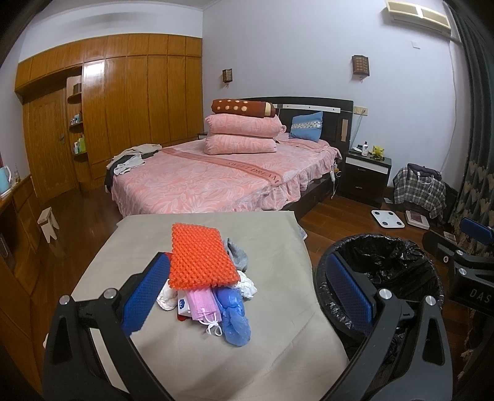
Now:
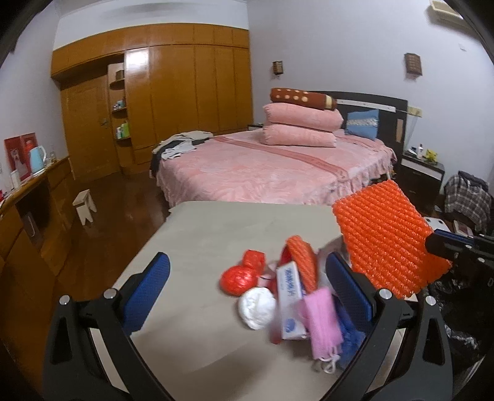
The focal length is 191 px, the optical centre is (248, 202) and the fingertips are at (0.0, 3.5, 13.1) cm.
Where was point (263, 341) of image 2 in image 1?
[175, 319]
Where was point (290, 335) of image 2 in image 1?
[182, 311]
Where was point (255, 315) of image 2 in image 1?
[164, 299]
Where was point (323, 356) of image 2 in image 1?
[202, 320]
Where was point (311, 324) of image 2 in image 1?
[190, 300]
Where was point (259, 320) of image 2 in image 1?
[168, 302]
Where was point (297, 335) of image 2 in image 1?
[186, 310]
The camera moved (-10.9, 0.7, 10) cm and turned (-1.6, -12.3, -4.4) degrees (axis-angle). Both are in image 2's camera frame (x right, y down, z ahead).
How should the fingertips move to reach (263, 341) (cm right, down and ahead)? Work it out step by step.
In image 1: (175, 319)
Lens distortion: too large to triangulate
Depth ≈ 20.7 cm
Right of the camera ≈ 2.0 cm
Down from the camera ≈ 18.7 cm
Offset = (right, down, depth) - fingertips = (2.0, 18.7, 20.7) - (0.0, 3.5, 13.1) = (2.0, 15.2, 7.6) cm
Between the fingers? no
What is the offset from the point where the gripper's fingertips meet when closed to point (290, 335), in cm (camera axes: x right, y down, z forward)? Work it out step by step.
In image 1: (182, 311)
Lens distortion: too large to triangulate
Depth ≈ 17.5 cm
Right of the camera ≈ 4.8 cm
Down from the camera ≈ 15.2 cm
Offset = (right, down, depth) - fingertips = (4.8, 15.2, 17.5) - (0.0, 3.5, 13.1) = (4.8, 11.7, 4.4) cm
Between the fingers? no
